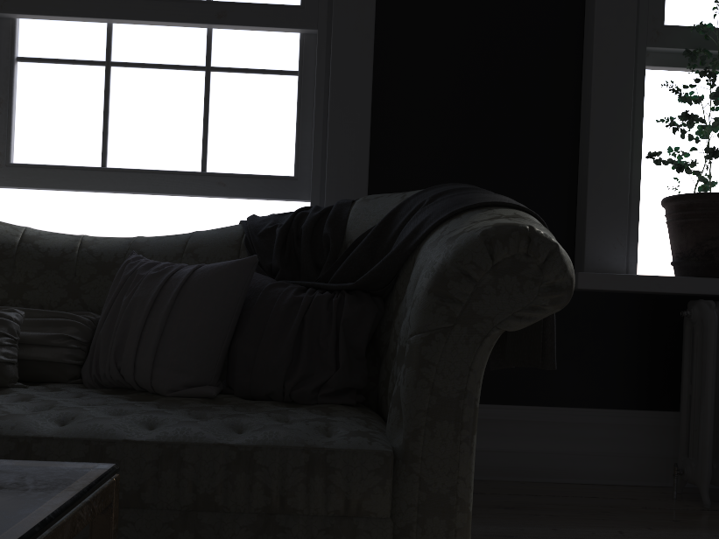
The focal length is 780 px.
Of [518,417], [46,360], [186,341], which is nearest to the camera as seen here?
[186,341]

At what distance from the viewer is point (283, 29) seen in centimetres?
334

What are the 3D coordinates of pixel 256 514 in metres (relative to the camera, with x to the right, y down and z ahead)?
(-0.23, 0.55, 1.72)

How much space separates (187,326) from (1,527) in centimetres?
172

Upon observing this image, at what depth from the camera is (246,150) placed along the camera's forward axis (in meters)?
3.38

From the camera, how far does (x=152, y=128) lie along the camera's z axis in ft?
11.1

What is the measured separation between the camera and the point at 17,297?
8.63ft

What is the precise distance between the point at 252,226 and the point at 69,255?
65cm

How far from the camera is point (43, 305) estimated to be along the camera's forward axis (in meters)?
2.64

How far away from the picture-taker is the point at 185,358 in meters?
2.25

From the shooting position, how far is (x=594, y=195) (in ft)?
10.9

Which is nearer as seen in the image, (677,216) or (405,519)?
(405,519)

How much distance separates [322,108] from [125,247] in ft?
3.47

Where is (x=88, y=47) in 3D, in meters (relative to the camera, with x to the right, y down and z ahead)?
(-1.17, -0.95, 3.37)

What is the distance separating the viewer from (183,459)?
67.2 inches

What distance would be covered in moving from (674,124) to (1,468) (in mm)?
3055

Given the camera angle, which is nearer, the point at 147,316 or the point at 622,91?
the point at 147,316

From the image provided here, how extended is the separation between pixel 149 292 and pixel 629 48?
2.28 meters

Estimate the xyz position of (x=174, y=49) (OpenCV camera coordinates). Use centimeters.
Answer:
(-80, -95, 339)

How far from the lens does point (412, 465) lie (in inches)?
67.9

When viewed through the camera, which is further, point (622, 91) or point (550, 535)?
point (622, 91)

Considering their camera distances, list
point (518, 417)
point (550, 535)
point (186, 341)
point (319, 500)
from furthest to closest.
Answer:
1. point (518, 417)
2. point (550, 535)
3. point (186, 341)
4. point (319, 500)

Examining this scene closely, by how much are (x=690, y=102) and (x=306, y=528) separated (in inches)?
97.6
